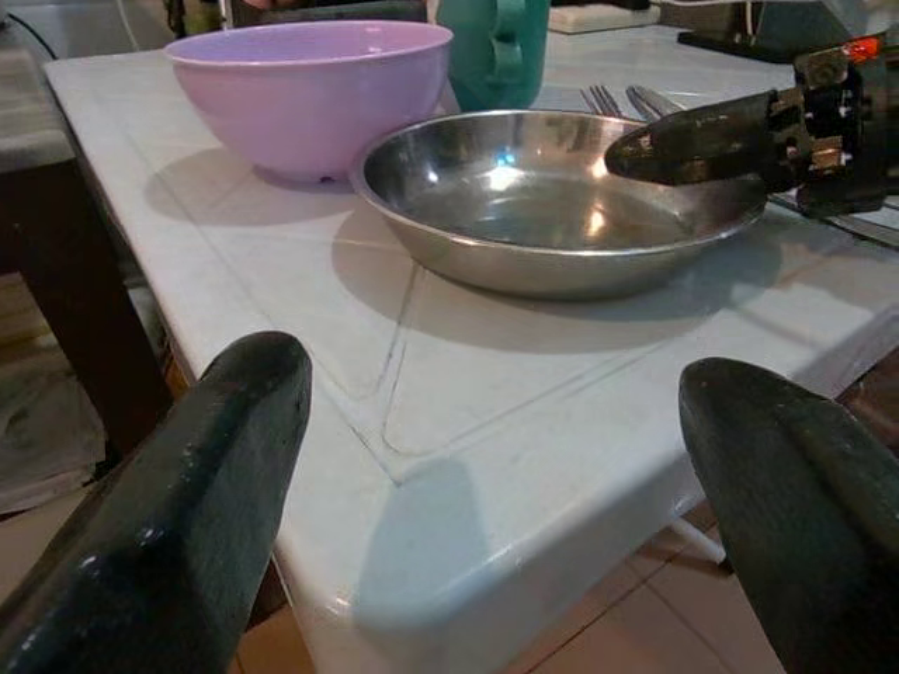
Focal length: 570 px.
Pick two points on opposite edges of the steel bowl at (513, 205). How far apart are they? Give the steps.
Real size ≈ 14.0 cm
Endpoints: (374, 205), (763, 205)
Apparent size = 763 - 374 = 389 px
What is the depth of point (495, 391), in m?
0.166
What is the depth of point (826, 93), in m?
0.196
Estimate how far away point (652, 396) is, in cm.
16.3
